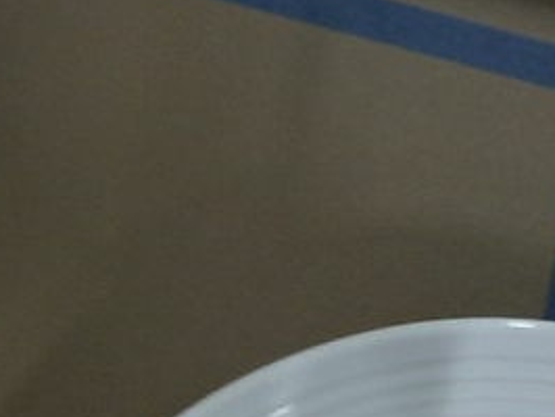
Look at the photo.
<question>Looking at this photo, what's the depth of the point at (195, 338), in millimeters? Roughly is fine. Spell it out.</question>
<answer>Two hundred twelve millimetres.</answer>
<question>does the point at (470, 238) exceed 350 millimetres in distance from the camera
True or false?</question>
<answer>False.</answer>
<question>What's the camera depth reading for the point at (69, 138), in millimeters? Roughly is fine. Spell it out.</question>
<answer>Two hundred eleven millimetres.</answer>
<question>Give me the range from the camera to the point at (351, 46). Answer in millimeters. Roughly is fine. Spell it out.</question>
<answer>Two hundred twenty-three millimetres.</answer>
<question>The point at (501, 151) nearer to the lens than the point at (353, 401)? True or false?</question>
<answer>False.</answer>
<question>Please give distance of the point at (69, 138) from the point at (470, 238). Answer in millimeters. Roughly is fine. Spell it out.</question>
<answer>Ninety-three millimetres.</answer>
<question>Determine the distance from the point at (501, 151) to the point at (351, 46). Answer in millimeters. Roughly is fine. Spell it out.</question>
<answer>Forty-two millimetres.</answer>
